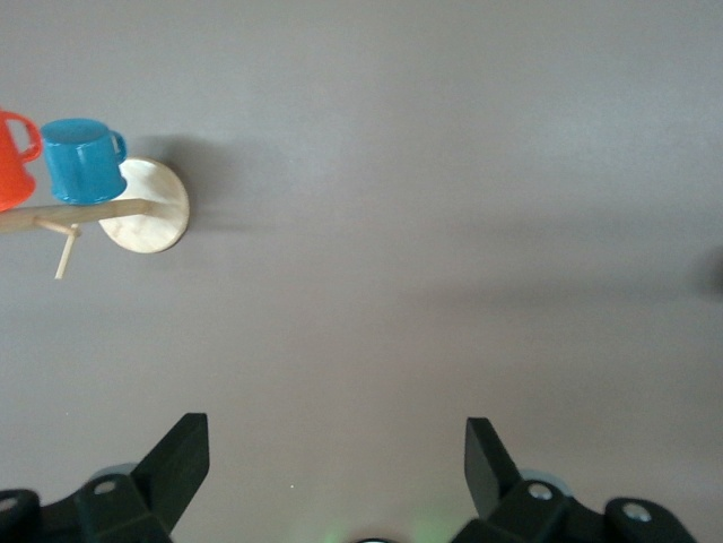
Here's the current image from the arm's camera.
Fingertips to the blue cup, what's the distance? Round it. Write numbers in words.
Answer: Forty-three centimetres.
